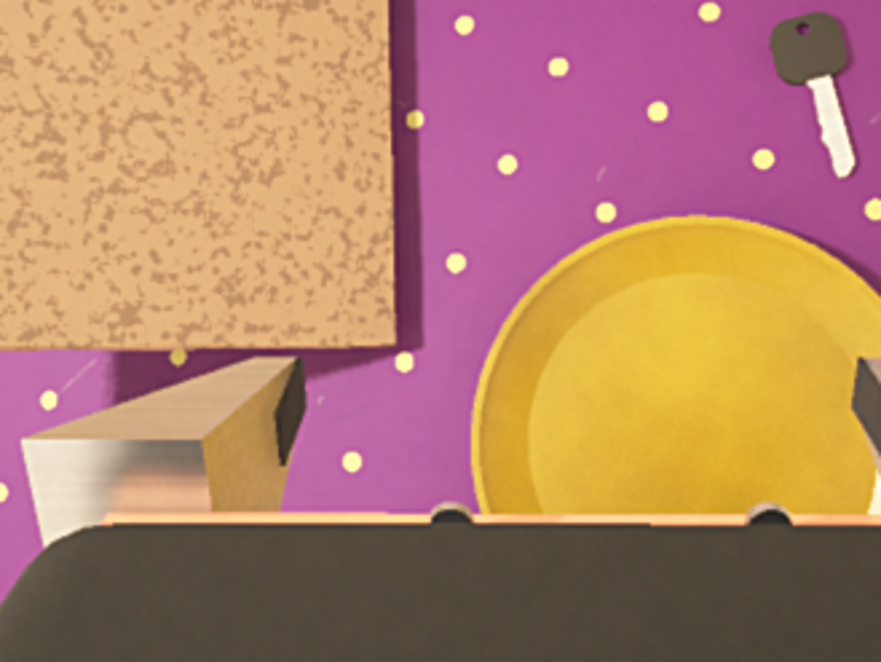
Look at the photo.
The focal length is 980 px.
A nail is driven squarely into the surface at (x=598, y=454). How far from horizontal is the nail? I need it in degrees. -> 90
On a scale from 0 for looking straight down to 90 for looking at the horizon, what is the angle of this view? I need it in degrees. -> 16
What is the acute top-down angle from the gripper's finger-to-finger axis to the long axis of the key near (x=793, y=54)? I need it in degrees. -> 78
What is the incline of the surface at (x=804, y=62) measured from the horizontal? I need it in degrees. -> 0
